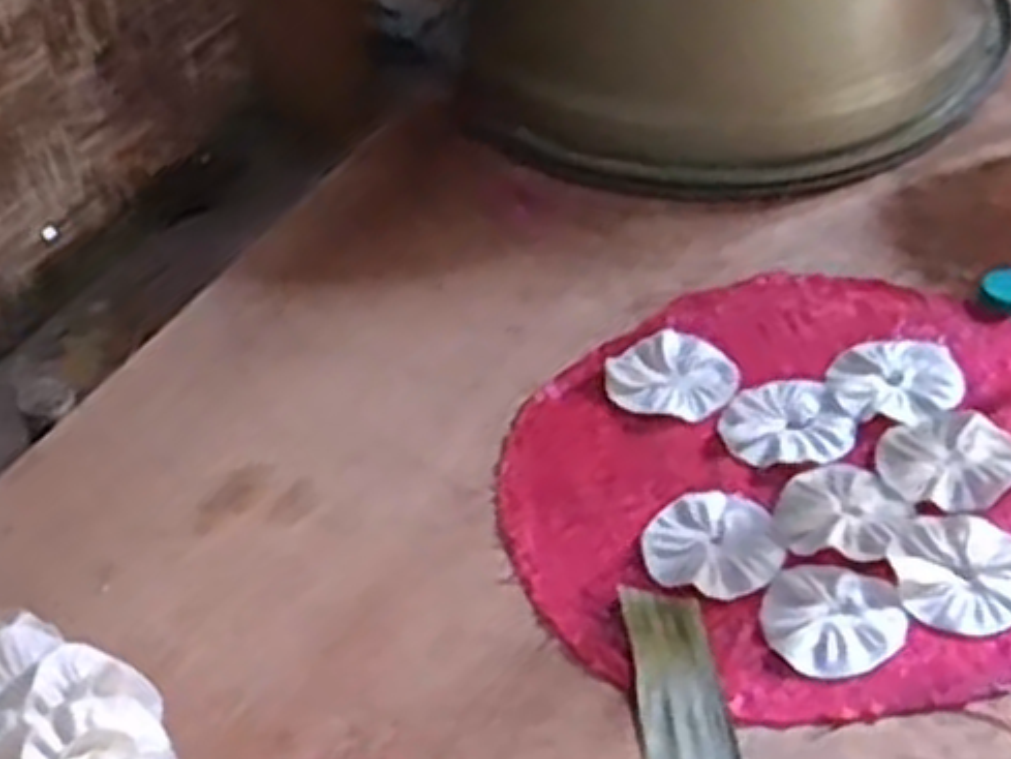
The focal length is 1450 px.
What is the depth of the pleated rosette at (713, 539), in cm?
78.8
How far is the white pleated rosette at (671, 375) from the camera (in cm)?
87.6
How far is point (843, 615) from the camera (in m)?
0.744
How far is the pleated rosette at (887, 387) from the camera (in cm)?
85.4
